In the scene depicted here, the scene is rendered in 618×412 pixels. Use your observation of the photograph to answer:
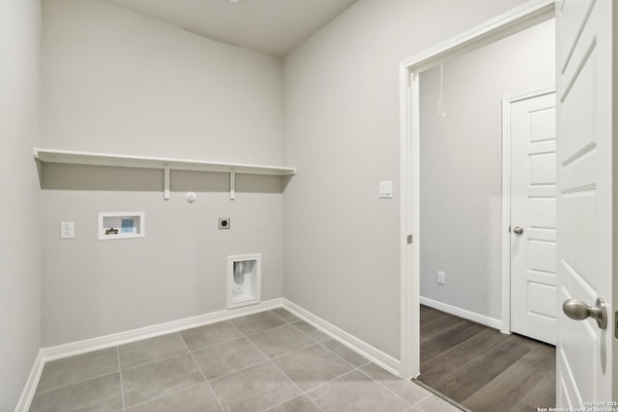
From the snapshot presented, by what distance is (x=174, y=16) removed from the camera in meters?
2.54

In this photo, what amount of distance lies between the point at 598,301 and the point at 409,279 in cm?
135

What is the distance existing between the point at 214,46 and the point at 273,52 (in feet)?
1.97

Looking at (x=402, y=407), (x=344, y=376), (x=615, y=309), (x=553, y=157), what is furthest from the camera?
(x=553, y=157)

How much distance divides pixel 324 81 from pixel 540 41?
1.76 meters

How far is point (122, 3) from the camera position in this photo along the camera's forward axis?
239cm

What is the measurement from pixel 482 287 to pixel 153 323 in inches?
117

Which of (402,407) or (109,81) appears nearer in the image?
(402,407)

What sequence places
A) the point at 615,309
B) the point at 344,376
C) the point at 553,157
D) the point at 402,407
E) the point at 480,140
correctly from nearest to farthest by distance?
the point at 615,309 → the point at 402,407 → the point at 344,376 → the point at 553,157 → the point at 480,140

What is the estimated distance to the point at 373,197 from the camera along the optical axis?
2.22 m

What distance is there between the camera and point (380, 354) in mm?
2150

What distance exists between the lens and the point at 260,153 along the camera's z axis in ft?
10.5

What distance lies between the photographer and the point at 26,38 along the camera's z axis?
1791 millimetres

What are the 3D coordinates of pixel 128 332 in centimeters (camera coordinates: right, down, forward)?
(-148, 104, 249)

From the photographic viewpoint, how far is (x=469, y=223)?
2.94m

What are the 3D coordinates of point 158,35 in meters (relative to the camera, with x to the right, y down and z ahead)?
(-1.29, -1.46, 2.60)

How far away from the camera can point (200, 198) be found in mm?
2822

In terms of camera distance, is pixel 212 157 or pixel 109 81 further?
pixel 212 157

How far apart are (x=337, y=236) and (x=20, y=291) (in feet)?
6.73

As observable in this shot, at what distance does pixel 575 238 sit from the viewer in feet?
3.04

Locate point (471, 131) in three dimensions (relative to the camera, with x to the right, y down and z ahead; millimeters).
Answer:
(1553, -709, 2904)

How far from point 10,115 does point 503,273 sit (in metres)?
3.54

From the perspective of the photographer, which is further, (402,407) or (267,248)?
(267,248)
